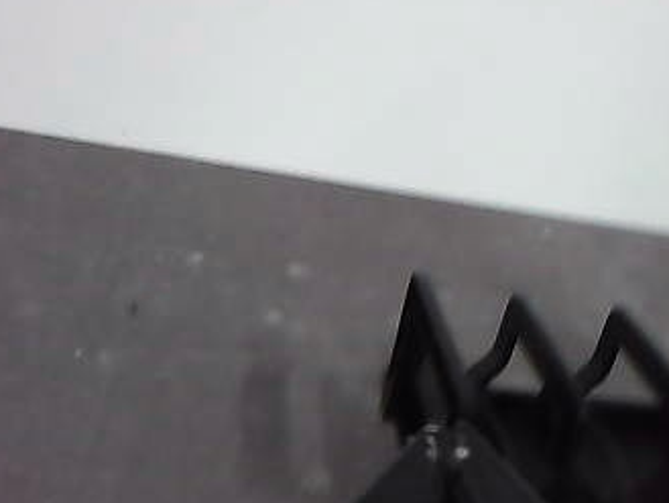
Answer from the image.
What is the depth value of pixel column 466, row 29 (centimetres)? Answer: around 75.1 cm
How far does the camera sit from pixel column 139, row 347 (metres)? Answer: around 0.491 m
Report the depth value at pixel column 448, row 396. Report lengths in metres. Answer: around 0.367 m
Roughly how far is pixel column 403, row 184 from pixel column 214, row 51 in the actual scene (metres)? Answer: around 0.191 m
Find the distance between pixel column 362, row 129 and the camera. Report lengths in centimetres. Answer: around 78.1 cm
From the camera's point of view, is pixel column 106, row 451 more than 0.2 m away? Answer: yes
